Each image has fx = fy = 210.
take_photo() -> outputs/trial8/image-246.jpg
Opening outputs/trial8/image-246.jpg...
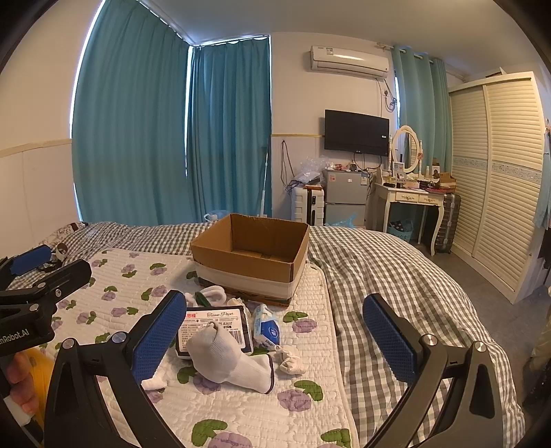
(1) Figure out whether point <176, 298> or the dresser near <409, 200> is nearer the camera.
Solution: point <176, 298>
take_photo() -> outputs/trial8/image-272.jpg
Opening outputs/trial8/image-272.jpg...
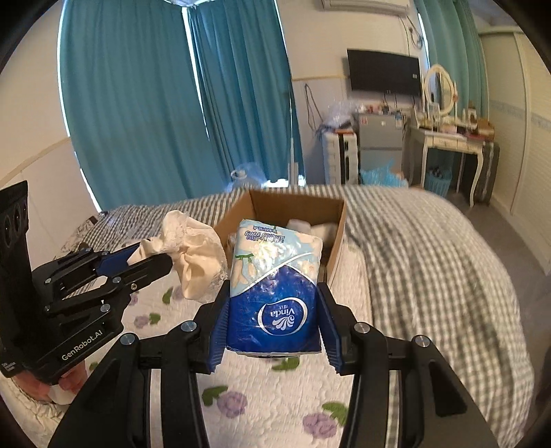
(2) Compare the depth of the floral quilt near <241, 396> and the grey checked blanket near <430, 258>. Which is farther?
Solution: the grey checked blanket
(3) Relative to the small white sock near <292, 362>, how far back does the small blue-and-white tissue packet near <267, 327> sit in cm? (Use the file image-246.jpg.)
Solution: 5.3cm
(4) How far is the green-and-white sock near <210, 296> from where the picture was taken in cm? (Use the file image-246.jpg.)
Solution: 38.4cm
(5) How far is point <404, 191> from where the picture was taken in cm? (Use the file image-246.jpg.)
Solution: 171.5cm
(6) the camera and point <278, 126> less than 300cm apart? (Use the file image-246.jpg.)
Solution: yes
